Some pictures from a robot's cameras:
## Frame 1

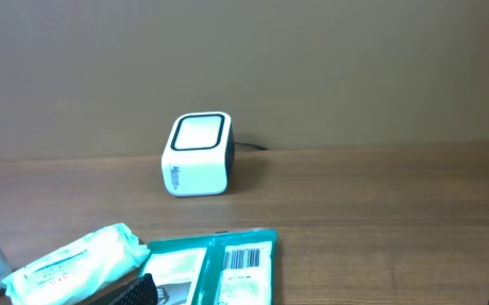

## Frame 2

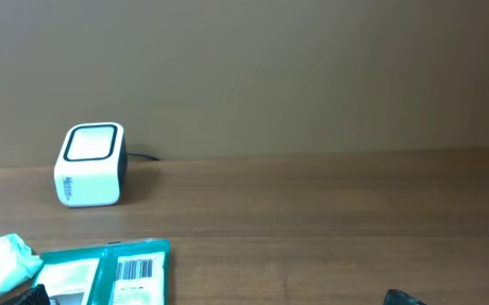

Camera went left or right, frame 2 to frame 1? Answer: left
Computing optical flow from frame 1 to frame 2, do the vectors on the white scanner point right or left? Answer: left
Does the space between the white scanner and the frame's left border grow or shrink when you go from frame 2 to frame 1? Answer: grow
